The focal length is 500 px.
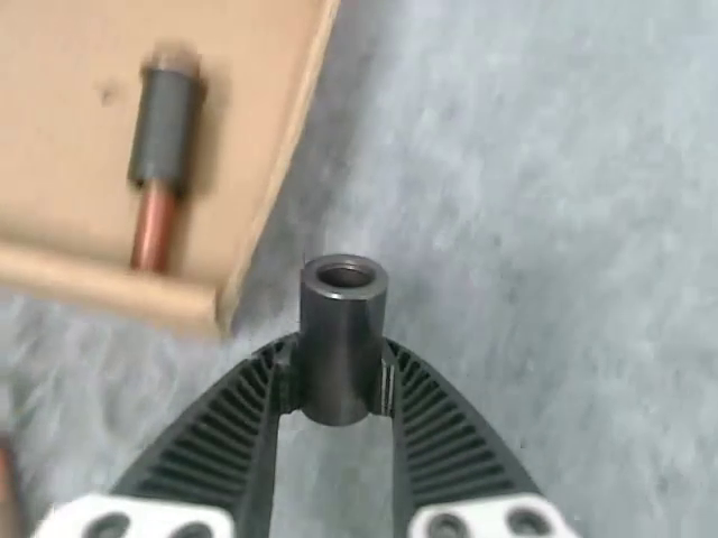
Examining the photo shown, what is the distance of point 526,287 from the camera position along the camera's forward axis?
18.8 cm

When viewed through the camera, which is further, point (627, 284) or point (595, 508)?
point (627, 284)

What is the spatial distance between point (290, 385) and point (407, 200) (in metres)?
0.098

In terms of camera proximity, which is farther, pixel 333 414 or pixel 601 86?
pixel 601 86

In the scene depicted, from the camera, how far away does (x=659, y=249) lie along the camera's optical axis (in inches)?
8.20

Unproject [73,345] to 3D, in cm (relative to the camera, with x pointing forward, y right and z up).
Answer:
(14.7, -8.7, -2.2)

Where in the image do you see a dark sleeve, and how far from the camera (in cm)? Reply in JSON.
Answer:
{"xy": [340, 331], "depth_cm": 10.2}

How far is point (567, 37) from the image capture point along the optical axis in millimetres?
235

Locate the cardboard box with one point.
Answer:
[264, 179]

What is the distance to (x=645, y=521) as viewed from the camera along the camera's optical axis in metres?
0.168

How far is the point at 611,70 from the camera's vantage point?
235mm

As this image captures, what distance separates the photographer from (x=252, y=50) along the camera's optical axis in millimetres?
197

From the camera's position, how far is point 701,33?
10.16 inches

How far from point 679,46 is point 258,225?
23.4cm

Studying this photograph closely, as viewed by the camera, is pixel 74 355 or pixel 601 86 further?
pixel 601 86

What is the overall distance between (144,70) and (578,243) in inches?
6.63

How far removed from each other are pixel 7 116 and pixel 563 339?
0.206 m

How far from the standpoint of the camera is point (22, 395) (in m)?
0.141

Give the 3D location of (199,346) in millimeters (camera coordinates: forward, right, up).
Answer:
(155, -53, -24)
